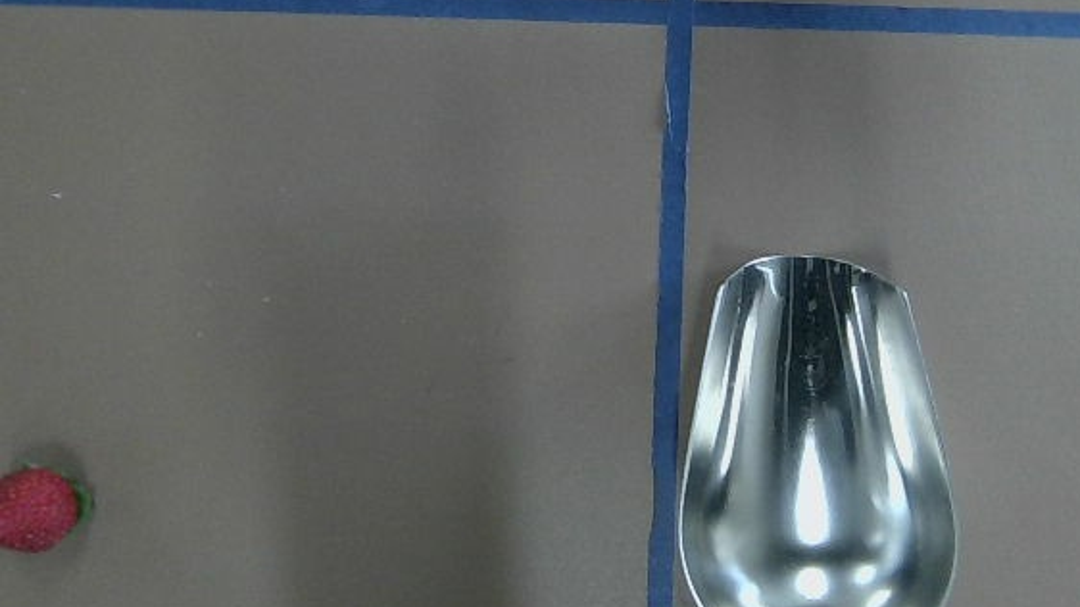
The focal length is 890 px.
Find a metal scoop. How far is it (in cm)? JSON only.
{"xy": [817, 463], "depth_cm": 33.6}
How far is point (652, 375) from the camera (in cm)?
35.0
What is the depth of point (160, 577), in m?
0.349
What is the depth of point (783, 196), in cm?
35.0
